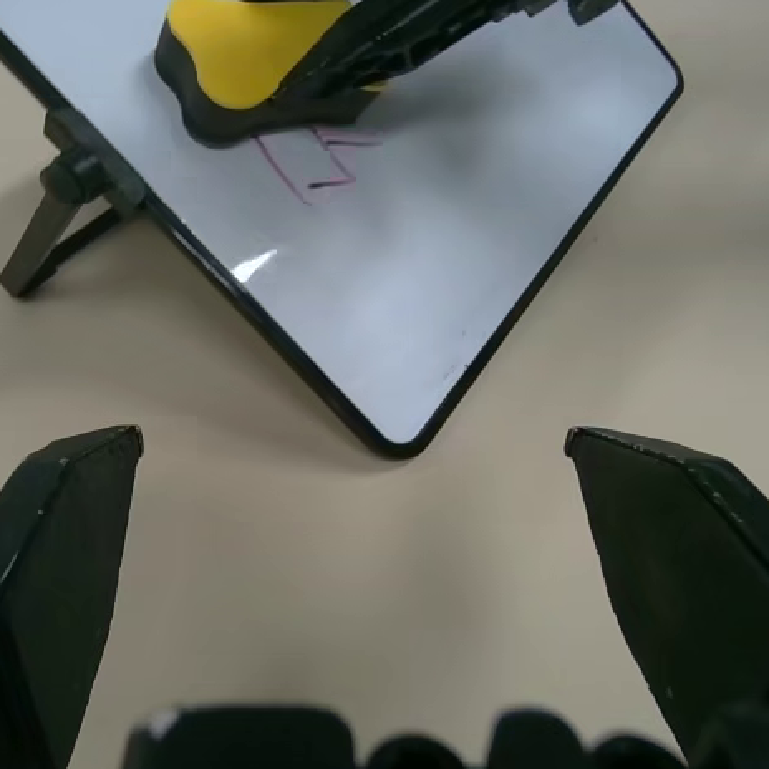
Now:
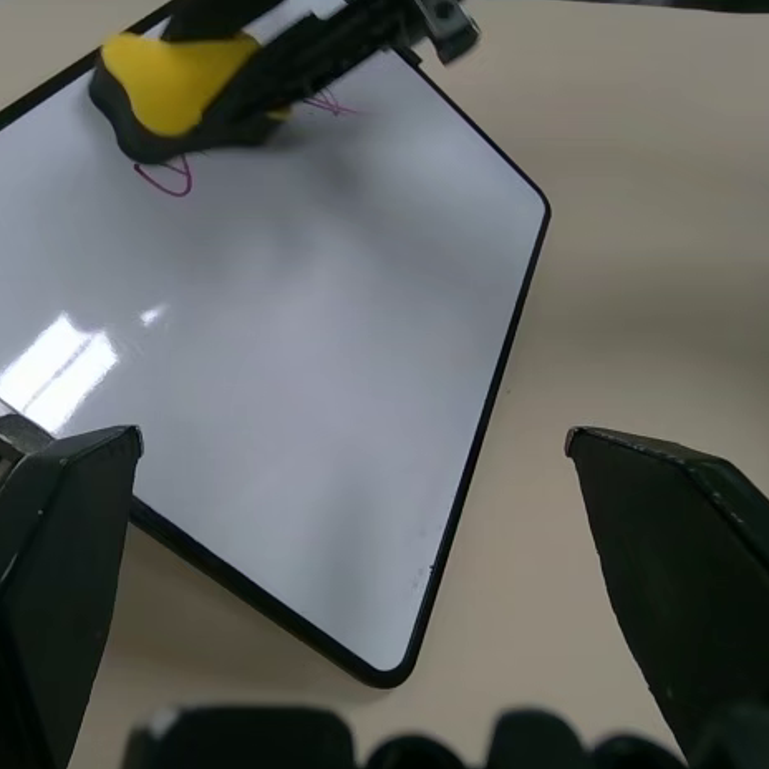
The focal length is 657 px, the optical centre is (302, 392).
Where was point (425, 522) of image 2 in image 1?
[466, 329]
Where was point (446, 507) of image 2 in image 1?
[492, 322]
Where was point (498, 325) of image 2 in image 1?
[585, 177]
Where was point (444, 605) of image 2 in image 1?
[472, 403]
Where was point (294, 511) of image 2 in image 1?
[332, 280]
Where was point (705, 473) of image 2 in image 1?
on the gripper
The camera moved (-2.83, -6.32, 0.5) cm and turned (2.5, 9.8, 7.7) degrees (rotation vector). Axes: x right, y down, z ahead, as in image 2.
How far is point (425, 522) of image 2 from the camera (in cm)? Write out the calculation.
Same point in image 1: (466, 329)
Lens distortion: small
Without the rotation = (466, 329) rotated by (-2.5, -9.8, -7.7) degrees = (343, 346)
Shift in y = 346 − 522 = -176 px
Pixels from centre = 346 − 392 = -46 px
Depth = (focal length × move down − pixels from centre × move ahead) ÷ shift = (657 × (-6.32) − (-46) × 0.5) ÷ (-176) = (-4152.24 − (-23)) ÷ (-176) = -4129.24 ÷ (-176) = 23.5 cm
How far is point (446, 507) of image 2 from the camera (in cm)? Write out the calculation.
Same point in image 1: (492, 322)
Lens distortion: small
Without the rotation = (492, 322) rotated by (-2.5, -9.8, -7.7) degrees = (366, 336)
Shift in y = 336 − 507 = -171 px
Pixels from centre = 336 − 392 = -56 px
Depth = (focal length × move down − pixels from centre × move ahead) ÷ shift = (657 × (-6.32) − (-56) × 0.5) ÷ (-171) = (-4152.24 − (-28)) ÷ (-171) = -4124.24 ÷ (-171) = 24.1 cm
